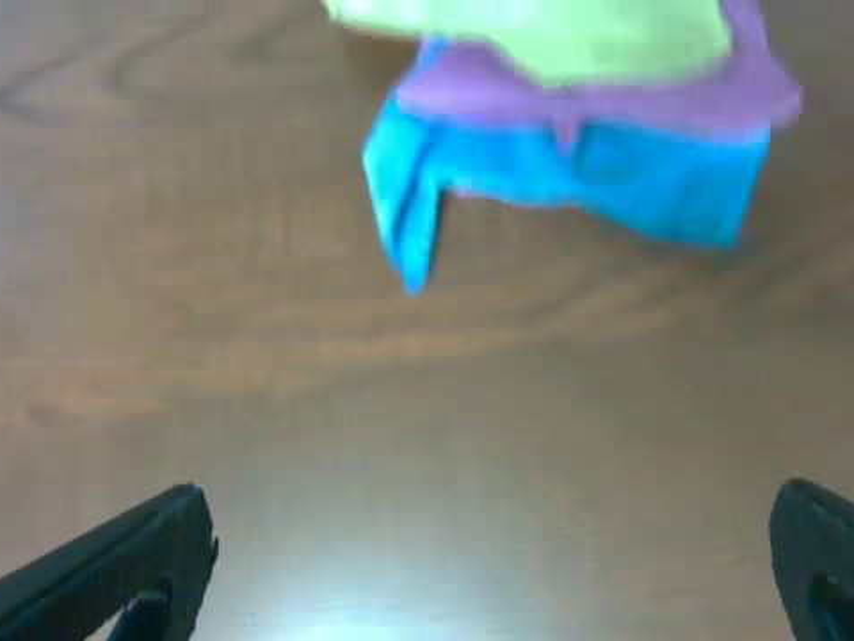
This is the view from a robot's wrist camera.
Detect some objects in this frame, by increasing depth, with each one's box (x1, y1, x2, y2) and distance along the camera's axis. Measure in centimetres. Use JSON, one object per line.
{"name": "purple cloth", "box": [397, 0, 802, 144], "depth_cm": 32.6}
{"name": "blue cloth", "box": [363, 96, 770, 294], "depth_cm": 33.8}

